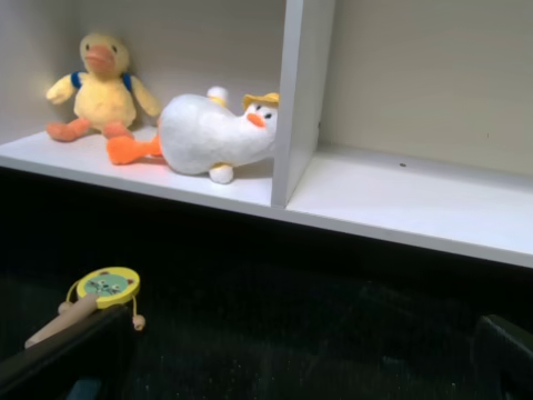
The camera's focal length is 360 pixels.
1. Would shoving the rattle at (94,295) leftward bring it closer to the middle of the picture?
No
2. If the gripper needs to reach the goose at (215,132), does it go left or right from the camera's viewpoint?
Left
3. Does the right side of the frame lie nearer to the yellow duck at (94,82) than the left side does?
No
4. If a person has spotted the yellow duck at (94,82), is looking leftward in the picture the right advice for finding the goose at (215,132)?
No
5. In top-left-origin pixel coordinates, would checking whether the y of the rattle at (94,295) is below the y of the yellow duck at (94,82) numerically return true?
No
